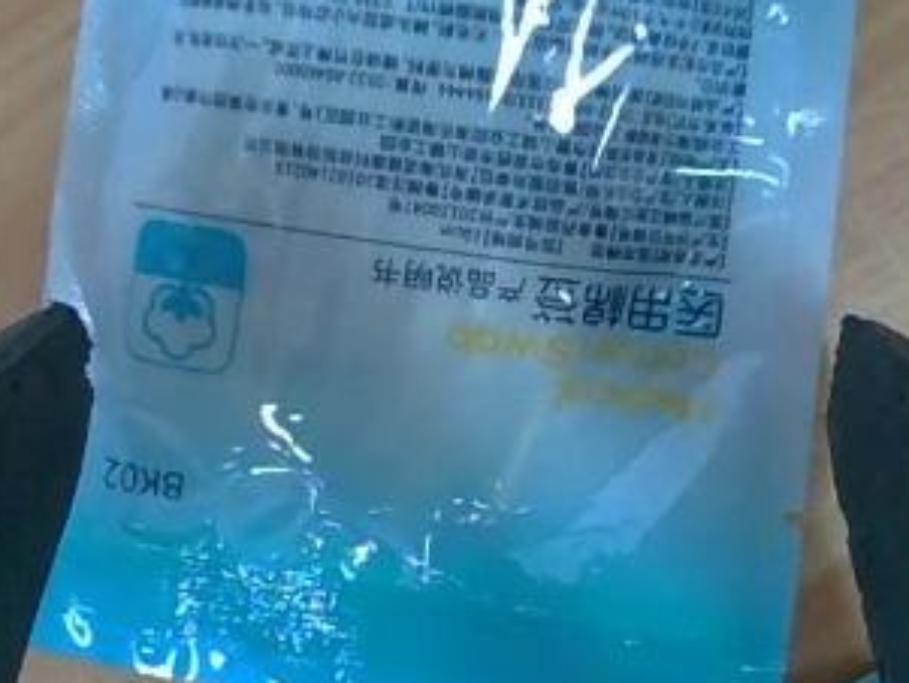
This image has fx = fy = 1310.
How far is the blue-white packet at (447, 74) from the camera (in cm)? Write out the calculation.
Actual size ≈ 9.1 cm
Edge pixels: (82, 33), (841, 119)
Size in the image = √((841 - 82)² + (119 - 33)²) = 764 px
Distance from the camera = focal length × actual size / size in the image = 1310 × 9.1 / 764 = 15.6 cm
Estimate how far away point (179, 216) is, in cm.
15.2
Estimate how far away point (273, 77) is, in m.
0.15
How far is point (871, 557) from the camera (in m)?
0.14
